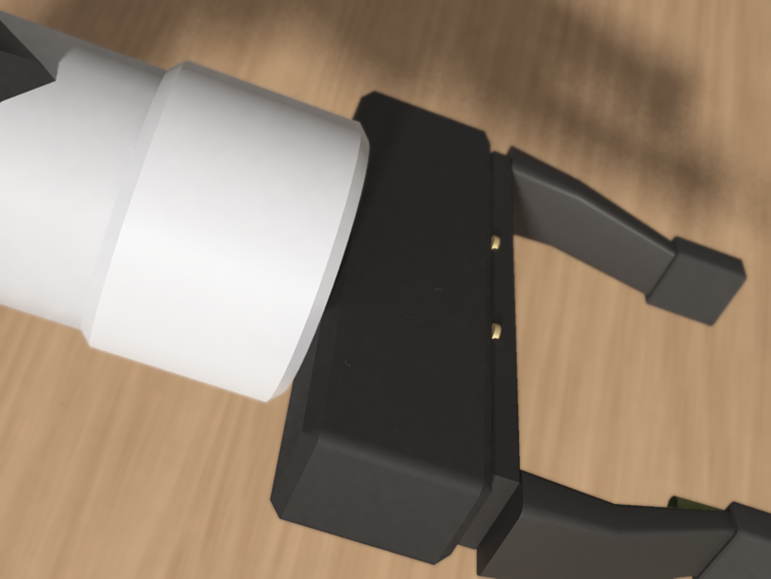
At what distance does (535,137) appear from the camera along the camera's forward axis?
21.28 inches

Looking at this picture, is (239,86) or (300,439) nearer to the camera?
(300,439)

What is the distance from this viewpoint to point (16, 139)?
23.5cm

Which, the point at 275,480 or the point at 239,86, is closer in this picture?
the point at 275,480

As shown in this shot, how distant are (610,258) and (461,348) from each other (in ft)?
0.32

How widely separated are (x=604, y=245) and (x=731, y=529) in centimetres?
10.5

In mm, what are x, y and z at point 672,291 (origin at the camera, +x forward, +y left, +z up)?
(329, -80, -1)

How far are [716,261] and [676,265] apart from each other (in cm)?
1.1

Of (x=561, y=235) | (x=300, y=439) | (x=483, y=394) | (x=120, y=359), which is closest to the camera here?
(x=300, y=439)

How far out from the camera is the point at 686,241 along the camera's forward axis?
32.7cm

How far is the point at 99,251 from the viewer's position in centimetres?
24.0

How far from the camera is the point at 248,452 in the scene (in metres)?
0.46

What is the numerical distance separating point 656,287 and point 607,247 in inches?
0.70

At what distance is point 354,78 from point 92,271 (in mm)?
339

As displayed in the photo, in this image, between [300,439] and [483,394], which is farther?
[483,394]

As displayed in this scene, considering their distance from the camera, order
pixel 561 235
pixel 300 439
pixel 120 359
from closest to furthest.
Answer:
pixel 300 439 → pixel 561 235 → pixel 120 359

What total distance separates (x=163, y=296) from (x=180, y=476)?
0.748 ft

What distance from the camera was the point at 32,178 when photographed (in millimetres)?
235

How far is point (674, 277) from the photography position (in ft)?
1.07

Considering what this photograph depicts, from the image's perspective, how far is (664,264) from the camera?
326 mm

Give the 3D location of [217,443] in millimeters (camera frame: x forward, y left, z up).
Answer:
(463, 66, -60)

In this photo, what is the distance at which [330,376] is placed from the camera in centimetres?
22.9

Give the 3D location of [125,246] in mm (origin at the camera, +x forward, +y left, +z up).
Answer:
(237, 52, 9)
